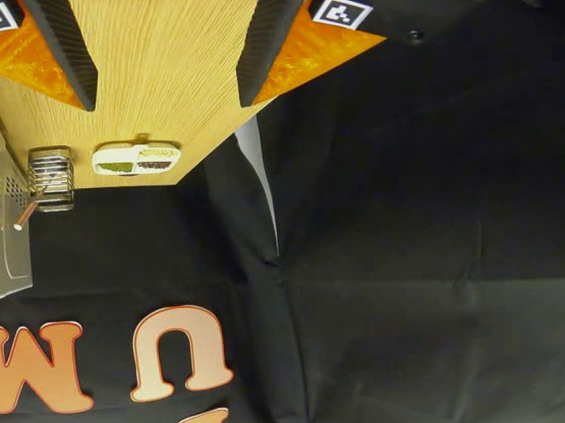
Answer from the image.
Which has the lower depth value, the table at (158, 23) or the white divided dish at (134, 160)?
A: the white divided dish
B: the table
B: the table
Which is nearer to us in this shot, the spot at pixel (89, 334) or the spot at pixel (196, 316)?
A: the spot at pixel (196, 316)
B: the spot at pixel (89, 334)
B: the spot at pixel (89, 334)
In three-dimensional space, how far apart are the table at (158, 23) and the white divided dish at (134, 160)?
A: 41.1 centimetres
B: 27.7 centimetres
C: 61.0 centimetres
A: 41.1 centimetres
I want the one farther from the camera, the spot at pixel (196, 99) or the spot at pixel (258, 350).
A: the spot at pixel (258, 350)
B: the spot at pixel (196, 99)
A: the spot at pixel (258, 350)
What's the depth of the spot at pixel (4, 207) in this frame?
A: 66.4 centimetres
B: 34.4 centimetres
B: 34.4 centimetres
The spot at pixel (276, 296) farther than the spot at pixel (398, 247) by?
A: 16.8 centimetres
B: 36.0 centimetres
B: 36.0 centimetres
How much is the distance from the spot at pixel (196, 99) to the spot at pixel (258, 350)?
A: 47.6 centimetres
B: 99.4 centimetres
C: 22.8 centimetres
B: 99.4 centimetres
